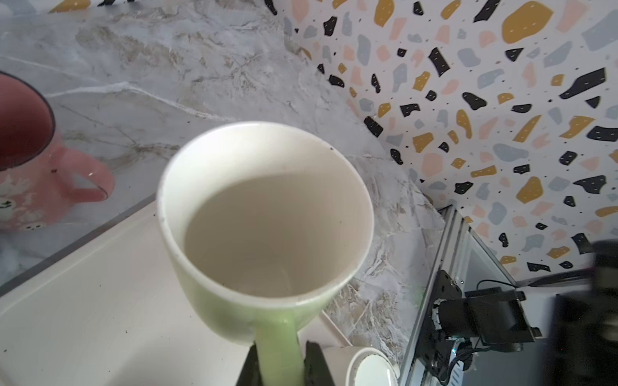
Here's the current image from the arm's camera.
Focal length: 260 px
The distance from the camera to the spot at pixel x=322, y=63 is 28.4 inches.
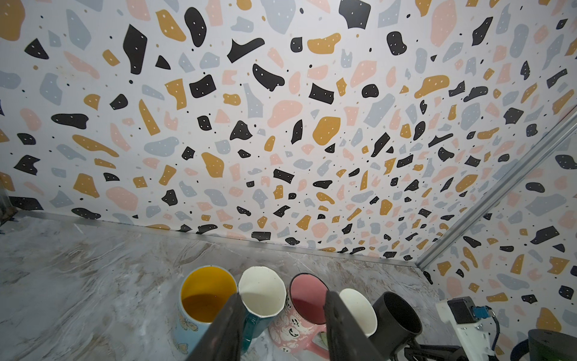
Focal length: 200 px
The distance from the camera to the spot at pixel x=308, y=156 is 18.5 inches.
